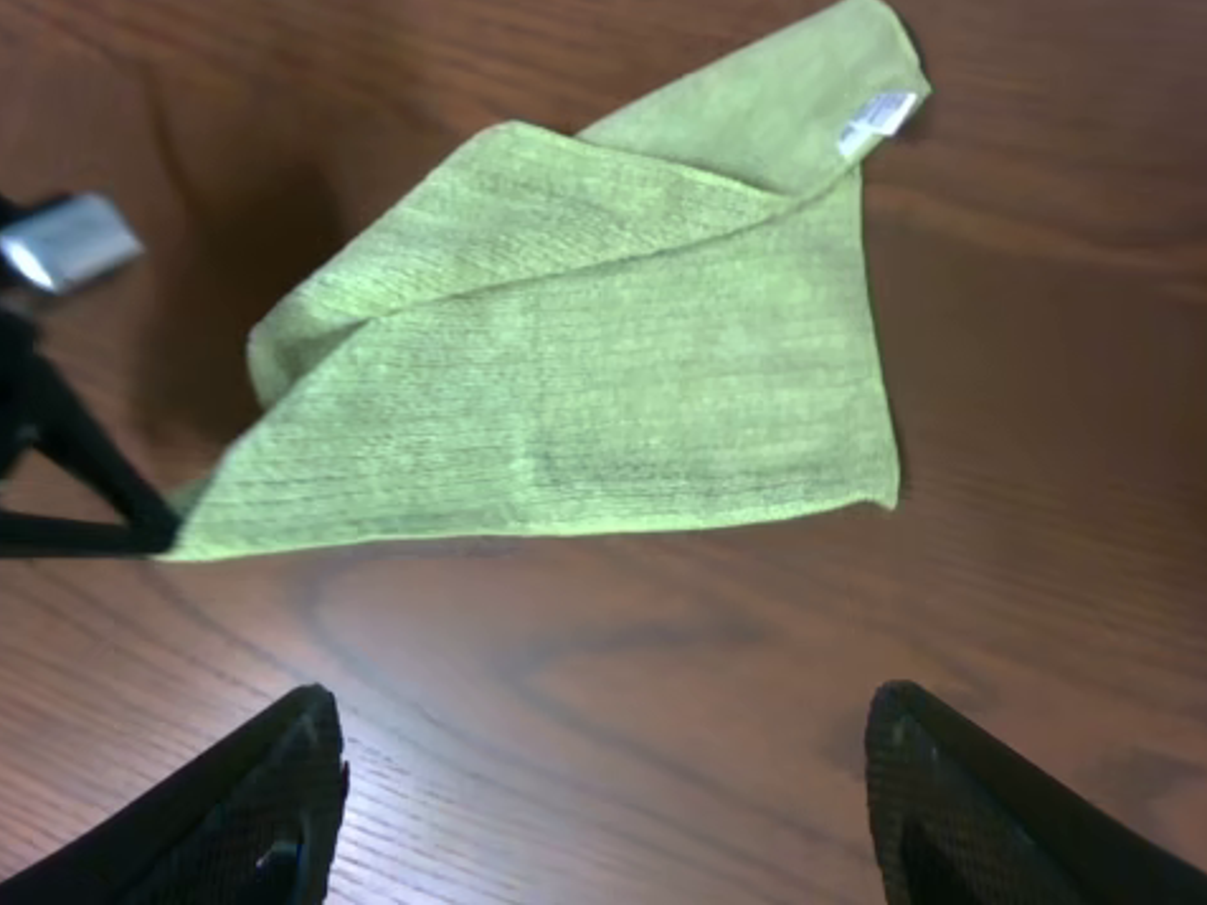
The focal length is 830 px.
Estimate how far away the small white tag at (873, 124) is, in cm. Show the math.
True span ≈ 4.0 cm
Edges: (843, 155), (907, 91)
Span in the image = √((907 − 843)² + (155 − 91)²) = 91 px
Depth = focal length × true span / span in the image = 830 × 4.0 / 91 = 36.5 cm
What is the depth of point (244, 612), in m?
0.357
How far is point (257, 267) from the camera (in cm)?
39.2
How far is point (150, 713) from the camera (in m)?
0.353
